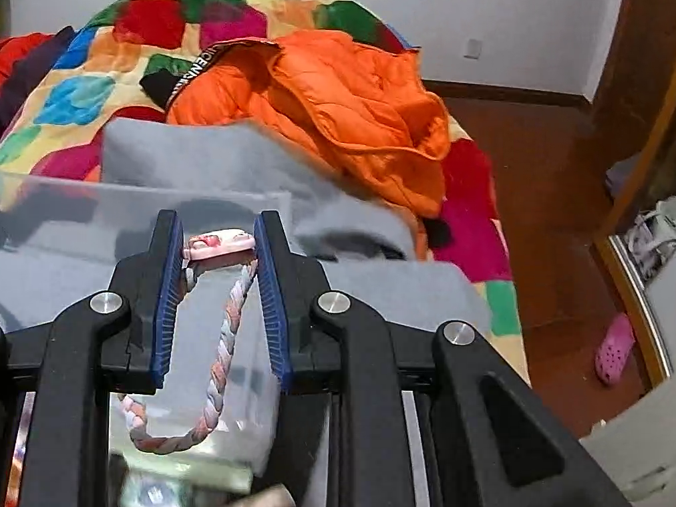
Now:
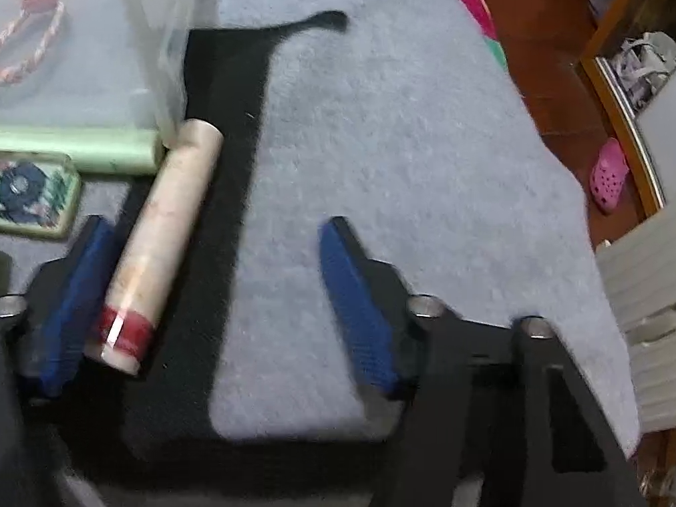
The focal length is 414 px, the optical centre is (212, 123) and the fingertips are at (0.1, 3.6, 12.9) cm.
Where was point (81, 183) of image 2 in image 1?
[194, 491]
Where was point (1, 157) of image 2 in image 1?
[139, 473]
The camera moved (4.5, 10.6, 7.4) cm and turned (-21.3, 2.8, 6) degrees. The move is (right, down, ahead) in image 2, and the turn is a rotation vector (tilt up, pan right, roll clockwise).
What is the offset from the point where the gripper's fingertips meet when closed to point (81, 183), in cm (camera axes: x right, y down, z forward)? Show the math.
Match in image 1: (194, 491)
Lens distortion: too large to triangulate
Estimated depth: about 14.3 cm
Right of the camera: about -4.7 cm
Down from the camera: about 2.2 cm
From the fingertips = (right, down, depth) - fingertips = (-4.7, 2.2, 14.3) - (0.1, 3.6, 12.9) = (-4.8, -1.4, 1.4) cm
Would the fingertips close on that exact spot? no
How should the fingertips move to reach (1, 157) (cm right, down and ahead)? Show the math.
Match in image 1: (139, 473)
Lens distortion: large, but it mostly cancels out here
With the camera's turn undone = (139, 473) rotated by (21.3, -2.8, -6) degrees = (157, 272)
Disparity in x = 157 - 1 = 156 px
Pixels from centre = 157 - 212 = -55 px
Depth = (focal length * move right - pixels from centre * move ahead) / disparity = (414 * 4.5 - (-55) * 7.4) / 156 = (1863 - (-407)) / 156 = 2270 / 156 = 14.6 cm
Right of the camera: about -8.2 cm
Down from the camera: about 1.4 cm
From the fingertips = (right, down, depth) - fingertips = (-8.2, 1.4, 14.6) - (0.1, 3.6, 12.9) = (-8.3, -2.2, 1.7) cm
Would the fingertips close on that exact spot? no
